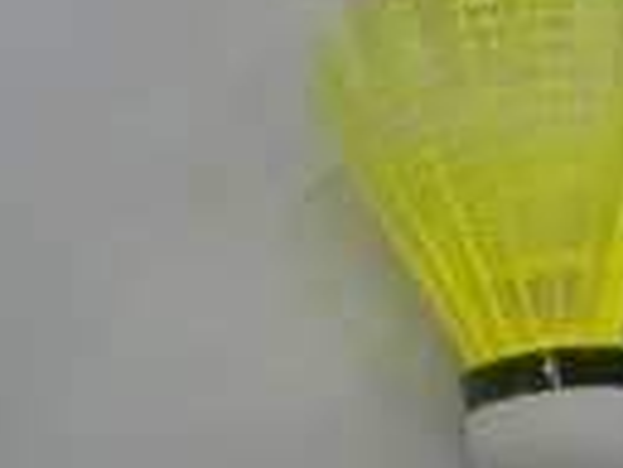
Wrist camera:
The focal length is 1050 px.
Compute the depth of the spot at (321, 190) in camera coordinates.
The spot at (321, 190) sits about 0.201 m away.
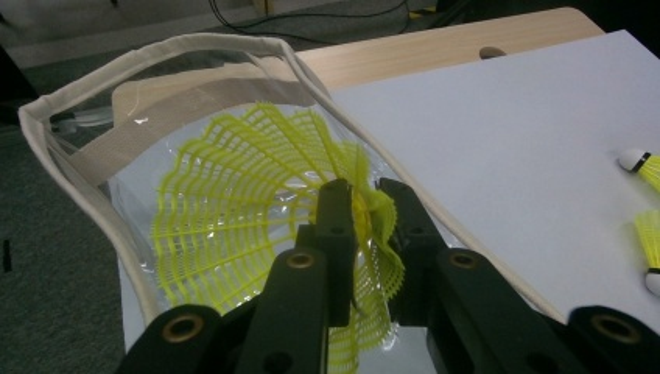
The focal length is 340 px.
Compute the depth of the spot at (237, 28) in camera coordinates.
The spot at (237, 28) sits about 1.483 m away.
